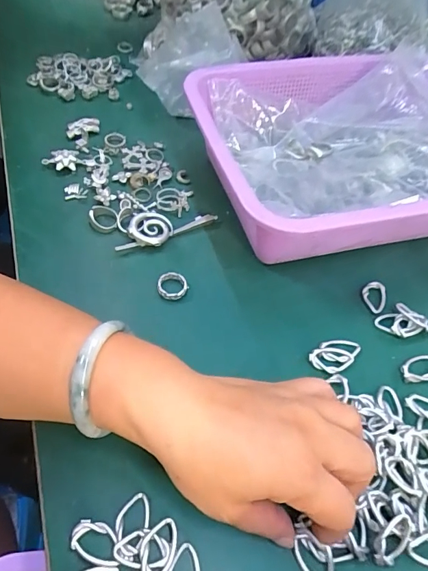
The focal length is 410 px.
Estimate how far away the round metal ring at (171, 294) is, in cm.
33.8
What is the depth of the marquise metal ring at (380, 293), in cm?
34.4
